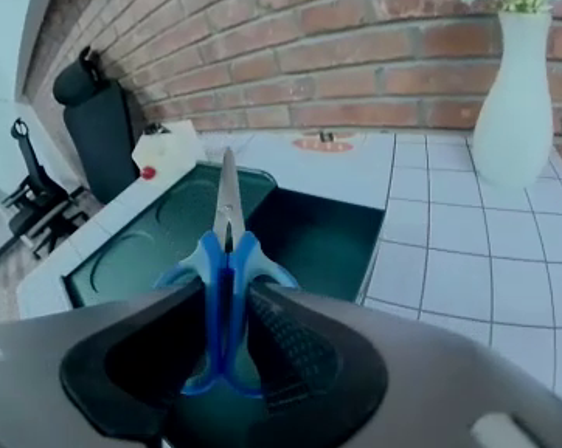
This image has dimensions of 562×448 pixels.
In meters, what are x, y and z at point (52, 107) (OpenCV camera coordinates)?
(-1.755, -0.832, 1.099)

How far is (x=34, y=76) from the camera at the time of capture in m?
0.871

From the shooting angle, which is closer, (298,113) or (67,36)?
(298,113)

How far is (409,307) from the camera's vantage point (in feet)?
0.717

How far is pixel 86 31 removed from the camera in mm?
454

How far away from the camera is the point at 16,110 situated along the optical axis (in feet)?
4.299

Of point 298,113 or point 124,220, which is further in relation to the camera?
point 298,113

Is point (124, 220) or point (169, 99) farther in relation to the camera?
point (169, 99)

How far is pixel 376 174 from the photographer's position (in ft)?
1.121

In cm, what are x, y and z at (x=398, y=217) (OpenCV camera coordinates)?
(14.3, -0.4, 28.5)

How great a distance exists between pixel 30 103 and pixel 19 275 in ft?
6.174

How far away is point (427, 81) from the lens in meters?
0.308

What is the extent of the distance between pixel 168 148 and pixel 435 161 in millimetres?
460

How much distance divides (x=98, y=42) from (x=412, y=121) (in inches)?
37.62

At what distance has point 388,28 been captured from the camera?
27.0 cm

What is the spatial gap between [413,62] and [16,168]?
334.8 centimetres

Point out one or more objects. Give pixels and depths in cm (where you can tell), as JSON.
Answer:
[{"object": "blue-handled scissors", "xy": [225, 244]}, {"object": "dark green two-part container", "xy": [134, 237], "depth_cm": 23.4}]

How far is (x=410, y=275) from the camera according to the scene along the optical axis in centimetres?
23.7
